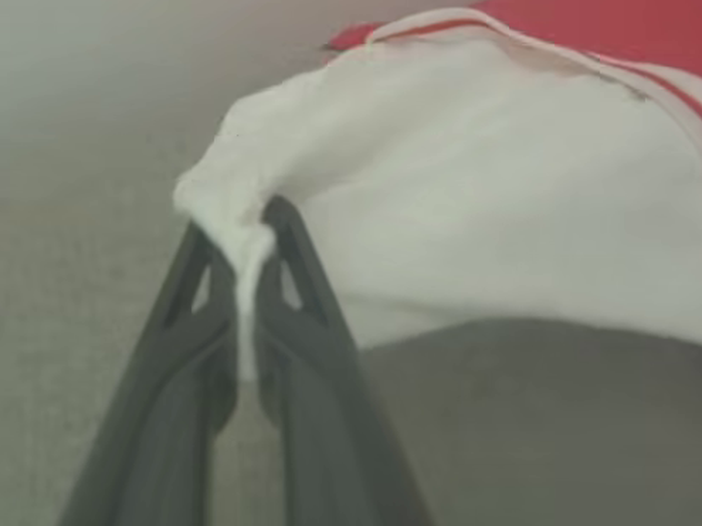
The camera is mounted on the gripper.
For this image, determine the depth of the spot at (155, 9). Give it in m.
Around 0.400 m.
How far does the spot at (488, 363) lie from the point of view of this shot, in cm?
Somewhere near 18.8 cm.
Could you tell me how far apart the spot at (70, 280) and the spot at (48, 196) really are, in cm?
About 5.1 cm apart.
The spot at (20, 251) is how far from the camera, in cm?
That's 23.8 cm.
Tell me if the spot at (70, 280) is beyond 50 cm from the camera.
no
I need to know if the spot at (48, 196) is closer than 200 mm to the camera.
no
